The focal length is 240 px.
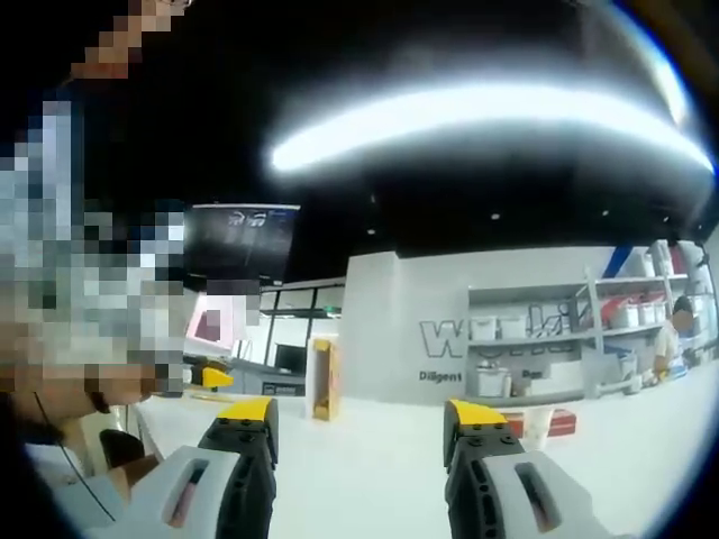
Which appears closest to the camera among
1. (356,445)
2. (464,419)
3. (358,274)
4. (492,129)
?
(464,419)

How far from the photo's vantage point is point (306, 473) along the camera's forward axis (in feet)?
0.76

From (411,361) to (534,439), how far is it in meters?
2.44

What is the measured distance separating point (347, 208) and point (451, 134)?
1.52 metres

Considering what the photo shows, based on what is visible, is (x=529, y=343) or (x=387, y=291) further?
(x=387, y=291)

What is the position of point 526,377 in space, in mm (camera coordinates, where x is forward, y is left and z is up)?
(1682, -1512, -792)

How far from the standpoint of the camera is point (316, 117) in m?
1.55

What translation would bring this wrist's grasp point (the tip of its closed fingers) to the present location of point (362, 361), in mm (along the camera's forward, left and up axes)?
(2772, 19, -818)

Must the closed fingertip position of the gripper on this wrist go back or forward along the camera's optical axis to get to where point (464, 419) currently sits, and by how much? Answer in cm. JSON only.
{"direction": "back", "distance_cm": 4.7}

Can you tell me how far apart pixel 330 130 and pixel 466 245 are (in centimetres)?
223.8

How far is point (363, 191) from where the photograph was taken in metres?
2.46

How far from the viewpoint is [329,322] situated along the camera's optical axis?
13.382 feet

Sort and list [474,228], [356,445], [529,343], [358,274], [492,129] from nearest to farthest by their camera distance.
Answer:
[356,445]
[492,129]
[529,343]
[474,228]
[358,274]

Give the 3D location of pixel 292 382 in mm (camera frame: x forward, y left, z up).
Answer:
(2456, 800, -1027)

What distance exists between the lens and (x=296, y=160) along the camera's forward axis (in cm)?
186.9

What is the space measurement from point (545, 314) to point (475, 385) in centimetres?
127.2

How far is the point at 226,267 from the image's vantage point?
82.7 cm

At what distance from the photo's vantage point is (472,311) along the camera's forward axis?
8.440ft

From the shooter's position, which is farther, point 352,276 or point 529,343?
point 352,276

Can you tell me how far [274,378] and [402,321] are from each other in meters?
1.66

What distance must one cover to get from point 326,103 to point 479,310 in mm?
2655

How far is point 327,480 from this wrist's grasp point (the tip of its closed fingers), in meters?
0.21

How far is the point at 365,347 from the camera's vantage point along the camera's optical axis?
2950 millimetres

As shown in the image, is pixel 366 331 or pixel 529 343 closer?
pixel 529 343

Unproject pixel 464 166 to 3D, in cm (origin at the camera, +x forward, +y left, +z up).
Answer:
(189.5, -99.0, 122.7)

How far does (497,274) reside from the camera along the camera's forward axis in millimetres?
2609

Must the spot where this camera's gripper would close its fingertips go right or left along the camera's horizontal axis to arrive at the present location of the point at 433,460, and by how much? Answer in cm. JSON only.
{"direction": "right", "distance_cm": 10.1}
